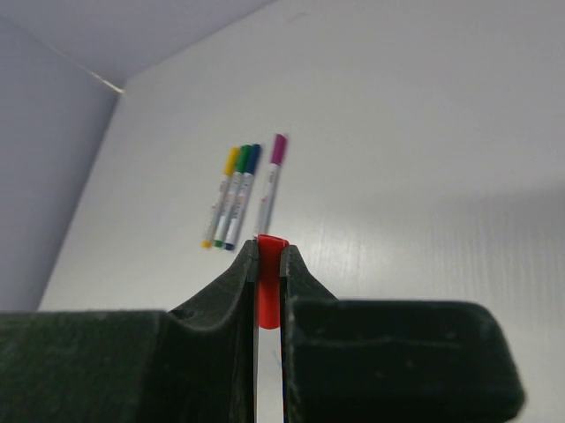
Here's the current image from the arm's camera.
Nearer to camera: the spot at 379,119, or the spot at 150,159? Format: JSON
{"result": "spot at 379,119"}

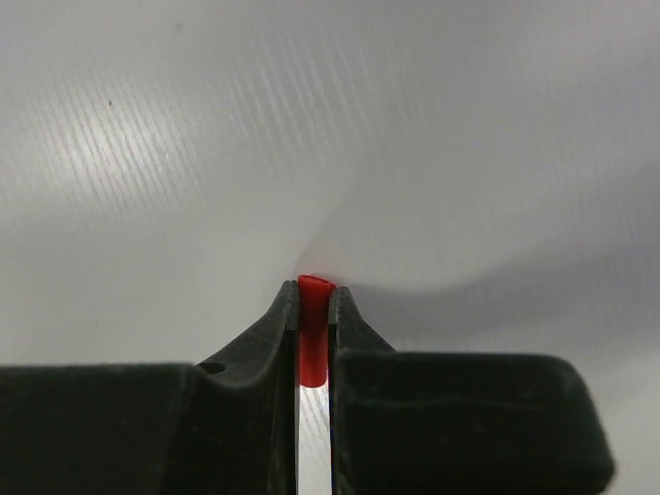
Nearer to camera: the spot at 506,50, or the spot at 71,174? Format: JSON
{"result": "spot at 506,50"}

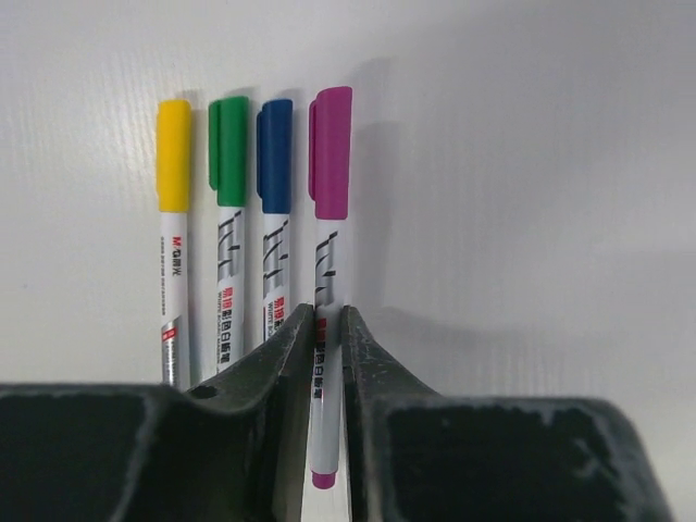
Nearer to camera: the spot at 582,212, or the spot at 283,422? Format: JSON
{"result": "spot at 283,422"}

